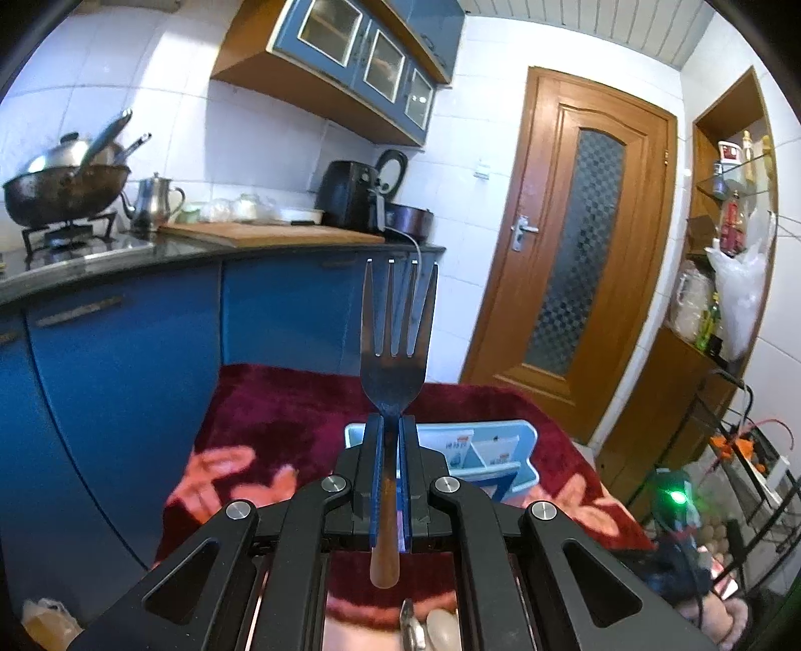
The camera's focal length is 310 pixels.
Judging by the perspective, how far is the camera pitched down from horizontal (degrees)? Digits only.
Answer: 19
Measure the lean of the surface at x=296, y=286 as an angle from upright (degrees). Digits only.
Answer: 0
